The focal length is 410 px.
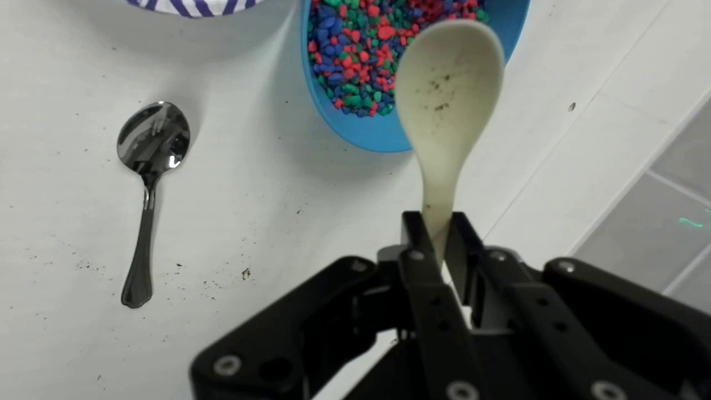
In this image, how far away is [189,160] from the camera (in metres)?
0.29

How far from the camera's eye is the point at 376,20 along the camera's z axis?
272 millimetres

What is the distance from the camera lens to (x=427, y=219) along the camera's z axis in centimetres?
16.2

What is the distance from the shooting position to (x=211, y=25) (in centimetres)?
24.9

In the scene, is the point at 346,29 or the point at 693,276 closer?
the point at 346,29

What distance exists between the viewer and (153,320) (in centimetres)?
36.1

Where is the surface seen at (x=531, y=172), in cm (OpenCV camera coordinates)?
(23.8, -4.0, 56.0)

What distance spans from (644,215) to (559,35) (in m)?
0.23

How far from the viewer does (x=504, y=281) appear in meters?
0.11

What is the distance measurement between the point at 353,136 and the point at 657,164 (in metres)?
0.40

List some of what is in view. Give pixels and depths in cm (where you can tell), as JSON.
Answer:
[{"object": "blue bowl", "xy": [378, 136], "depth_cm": 29.7}, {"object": "white spoon", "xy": [449, 84]}, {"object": "metal spoon", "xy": [148, 211], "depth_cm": 29.1}]

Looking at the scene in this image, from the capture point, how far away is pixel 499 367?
0.09 m

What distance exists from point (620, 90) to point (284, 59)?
44.5 centimetres

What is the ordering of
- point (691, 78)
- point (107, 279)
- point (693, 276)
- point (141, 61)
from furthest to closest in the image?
point (691, 78) > point (693, 276) > point (107, 279) > point (141, 61)

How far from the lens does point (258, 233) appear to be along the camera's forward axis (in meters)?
0.37

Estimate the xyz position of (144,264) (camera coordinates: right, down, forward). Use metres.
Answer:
(-0.167, 0.049, 0.317)

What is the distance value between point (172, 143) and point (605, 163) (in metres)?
0.49

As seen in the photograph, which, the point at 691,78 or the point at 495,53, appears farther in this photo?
the point at 691,78
